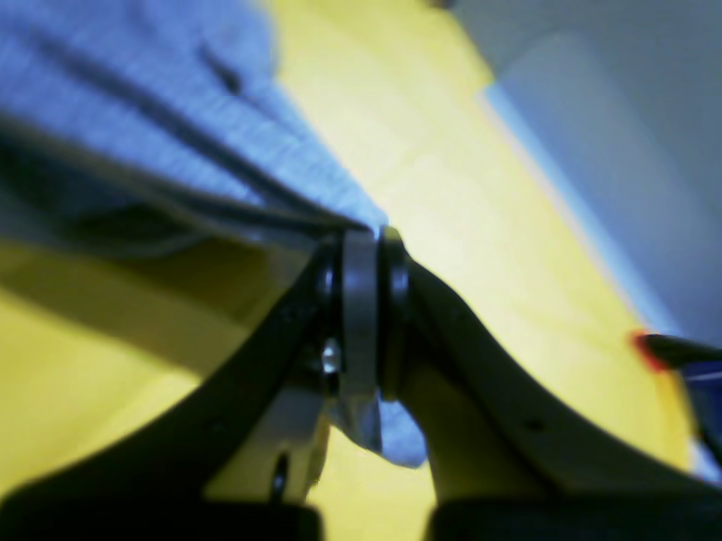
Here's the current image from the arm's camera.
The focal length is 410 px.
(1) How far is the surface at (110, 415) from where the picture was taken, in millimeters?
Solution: Somewhere near 205 mm.
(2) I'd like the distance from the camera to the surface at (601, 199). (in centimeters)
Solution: Roughly 49.5 cm.
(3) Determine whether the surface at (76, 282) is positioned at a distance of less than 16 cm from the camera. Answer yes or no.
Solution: no
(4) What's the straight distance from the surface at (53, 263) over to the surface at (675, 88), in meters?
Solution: They're about 0.542 m apart.
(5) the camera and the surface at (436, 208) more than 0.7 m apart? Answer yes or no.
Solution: no
